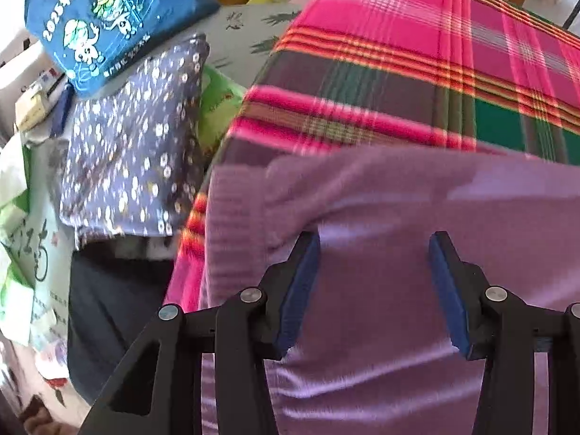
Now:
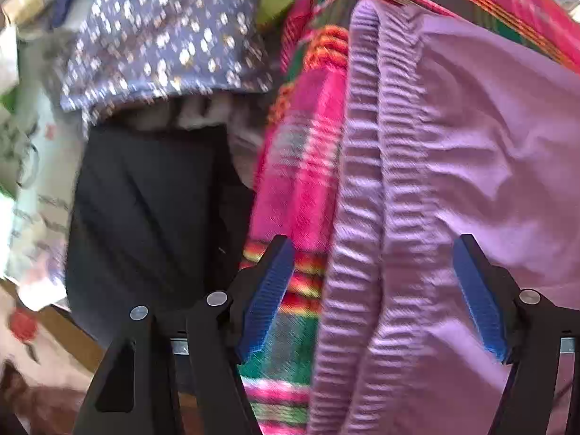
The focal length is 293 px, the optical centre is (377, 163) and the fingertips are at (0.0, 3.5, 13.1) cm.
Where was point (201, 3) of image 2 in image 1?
[131, 143]
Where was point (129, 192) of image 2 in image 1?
[101, 313]
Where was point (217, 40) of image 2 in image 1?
[142, 188]
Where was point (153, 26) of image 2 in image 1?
[108, 159]
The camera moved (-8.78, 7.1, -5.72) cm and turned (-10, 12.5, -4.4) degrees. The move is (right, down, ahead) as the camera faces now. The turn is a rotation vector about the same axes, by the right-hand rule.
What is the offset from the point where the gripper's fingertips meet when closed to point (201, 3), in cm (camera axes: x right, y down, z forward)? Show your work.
Match in image 1: (131, 143)
Lens distortion: too large to triangulate
Estimated depth ≈ 17.8 cm
Right of the camera ≈ -14.2 cm
Down from the camera ≈ -13.0 cm
From the fingertips = (right, down, depth) - fingertips = (-14.2, -13.0, 17.8) - (0.0, 3.5, 13.1) = (-14.2, -16.5, 4.7) cm
Would the fingertips close on that exact spot? no
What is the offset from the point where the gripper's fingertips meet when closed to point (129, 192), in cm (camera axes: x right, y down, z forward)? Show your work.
Match in image 1: (101, 313)
Lens distortion: too large to triangulate
Estimated depth ≈ 16.0 cm
Right of the camera ≈ -18.7 cm
Down from the camera ≈ 2.2 cm
From the fingertips = (right, down, depth) - fingertips = (-18.7, 2.2, 16.0) - (0.0, 3.5, 13.1) = (-18.7, -1.3, 2.9) cm
Would the fingertips close on that exact spot? no
